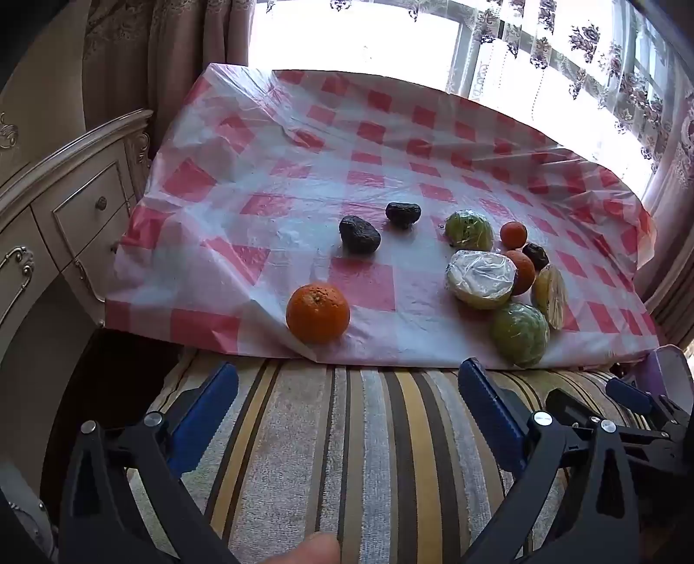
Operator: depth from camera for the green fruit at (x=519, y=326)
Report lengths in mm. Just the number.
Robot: 174
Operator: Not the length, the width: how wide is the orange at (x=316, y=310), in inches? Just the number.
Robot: 1.6
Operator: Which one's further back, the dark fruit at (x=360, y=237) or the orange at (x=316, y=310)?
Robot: dark fruit
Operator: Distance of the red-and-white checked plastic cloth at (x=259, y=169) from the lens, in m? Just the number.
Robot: 0.351
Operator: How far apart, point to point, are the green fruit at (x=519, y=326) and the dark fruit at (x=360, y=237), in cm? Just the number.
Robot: 15.3
